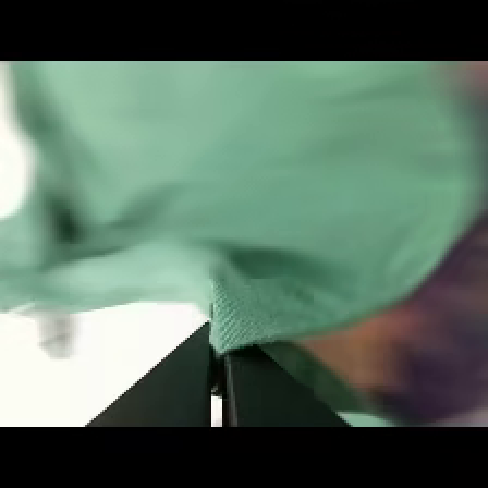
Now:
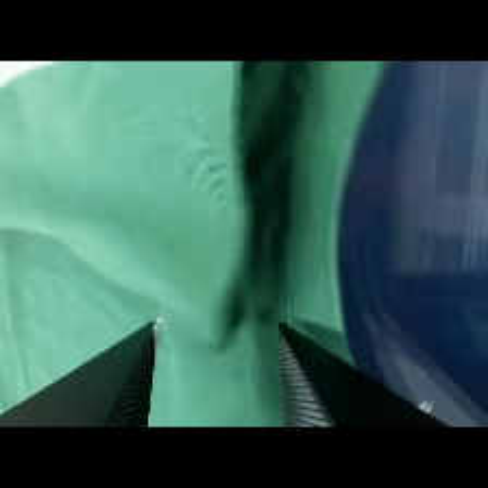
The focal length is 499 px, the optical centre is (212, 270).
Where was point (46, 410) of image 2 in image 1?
on the gripper
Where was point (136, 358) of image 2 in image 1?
on the gripper
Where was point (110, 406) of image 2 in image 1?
on the gripper
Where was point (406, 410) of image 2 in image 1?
on the gripper
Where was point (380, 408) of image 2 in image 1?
on the gripper
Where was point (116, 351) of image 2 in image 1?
on the gripper
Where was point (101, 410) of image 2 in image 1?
on the gripper
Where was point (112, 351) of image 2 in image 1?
on the gripper
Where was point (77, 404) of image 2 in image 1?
on the gripper
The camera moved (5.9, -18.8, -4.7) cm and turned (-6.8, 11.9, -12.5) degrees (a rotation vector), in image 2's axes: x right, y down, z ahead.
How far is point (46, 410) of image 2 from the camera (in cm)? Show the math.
Same point in image 1: it moves with the camera, so can't triangulate
Depth ≈ 13.0 cm
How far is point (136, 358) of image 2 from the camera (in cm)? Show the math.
Same point in image 1: it moves with the camera, so can't triangulate
Depth ≈ 16.6 cm
